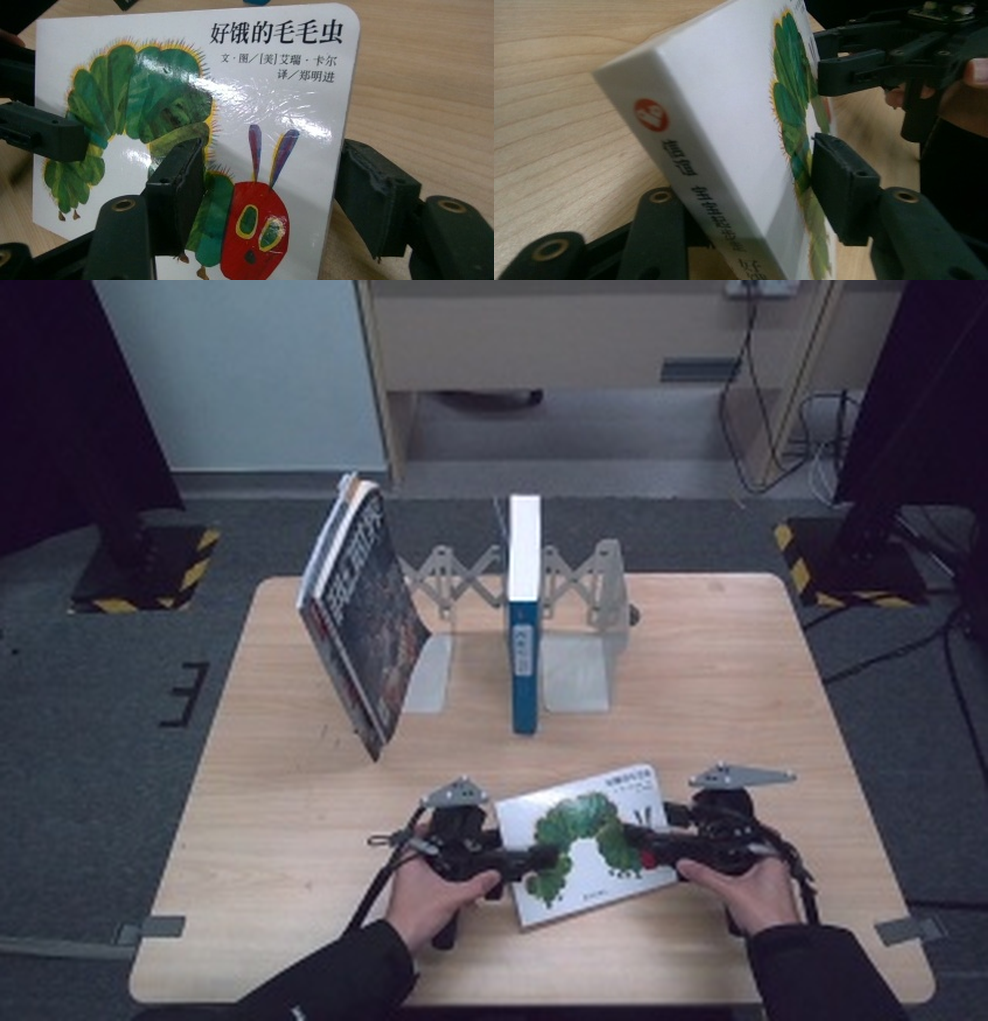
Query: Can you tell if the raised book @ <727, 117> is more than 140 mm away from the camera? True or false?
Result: False
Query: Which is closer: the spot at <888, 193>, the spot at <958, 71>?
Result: The spot at <888, 193>
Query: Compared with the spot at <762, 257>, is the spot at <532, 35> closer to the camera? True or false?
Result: False
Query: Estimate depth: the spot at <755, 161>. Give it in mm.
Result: 65 mm
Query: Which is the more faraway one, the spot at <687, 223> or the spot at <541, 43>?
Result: The spot at <541, 43>
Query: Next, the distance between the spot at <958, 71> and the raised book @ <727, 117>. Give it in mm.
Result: 176 mm
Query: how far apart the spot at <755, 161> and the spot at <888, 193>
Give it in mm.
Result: 38 mm
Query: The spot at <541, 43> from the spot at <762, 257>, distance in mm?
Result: 141 mm
